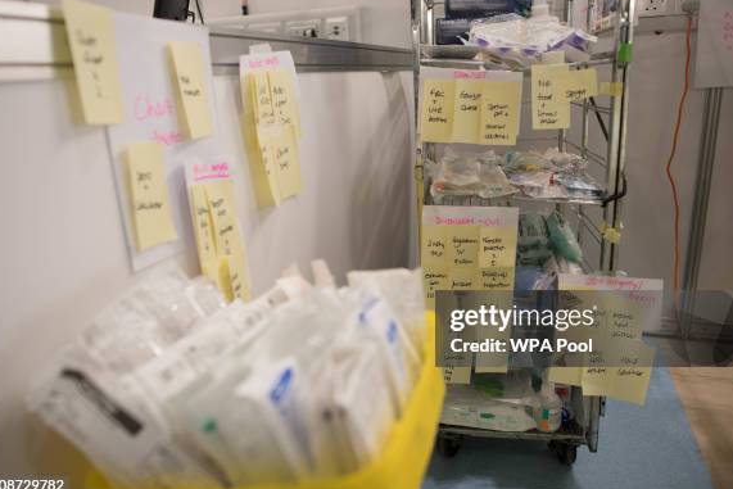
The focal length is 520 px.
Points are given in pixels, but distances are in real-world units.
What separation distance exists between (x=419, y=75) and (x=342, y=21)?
1.05 m

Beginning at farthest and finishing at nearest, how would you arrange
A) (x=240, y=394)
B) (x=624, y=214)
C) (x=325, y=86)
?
(x=624, y=214) → (x=325, y=86) → (x=240, y=394)

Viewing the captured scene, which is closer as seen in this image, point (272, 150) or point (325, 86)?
point (272, 150)

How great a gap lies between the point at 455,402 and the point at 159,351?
1.18 metres

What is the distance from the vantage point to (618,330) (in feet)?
4.12

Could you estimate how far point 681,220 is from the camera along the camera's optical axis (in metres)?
2.07

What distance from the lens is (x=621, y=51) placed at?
3.63ft

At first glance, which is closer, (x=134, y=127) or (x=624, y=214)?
(x=134, y=127)

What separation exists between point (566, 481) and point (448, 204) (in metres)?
0.82

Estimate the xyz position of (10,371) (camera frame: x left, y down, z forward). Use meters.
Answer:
(0.30, 0.11, 0.43)

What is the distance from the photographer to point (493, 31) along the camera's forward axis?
1303 mm

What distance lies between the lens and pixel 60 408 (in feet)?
1.24

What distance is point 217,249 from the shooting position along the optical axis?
2.27 feet

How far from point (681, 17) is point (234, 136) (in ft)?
5.88

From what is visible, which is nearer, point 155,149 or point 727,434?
point 155,149

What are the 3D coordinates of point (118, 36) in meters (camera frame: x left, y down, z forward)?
(0.25, -0.21, 0.52)

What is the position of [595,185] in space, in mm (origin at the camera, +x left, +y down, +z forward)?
(-555, -144, 1268)

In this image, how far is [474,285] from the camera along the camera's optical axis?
131 centimetres

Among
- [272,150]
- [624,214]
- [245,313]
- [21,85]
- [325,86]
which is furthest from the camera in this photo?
[624,214]

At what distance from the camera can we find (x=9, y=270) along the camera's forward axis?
431 mm

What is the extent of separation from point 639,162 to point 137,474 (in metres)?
2.11

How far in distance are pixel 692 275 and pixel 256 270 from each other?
194cm

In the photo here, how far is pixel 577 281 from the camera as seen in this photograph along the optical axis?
3.93ft
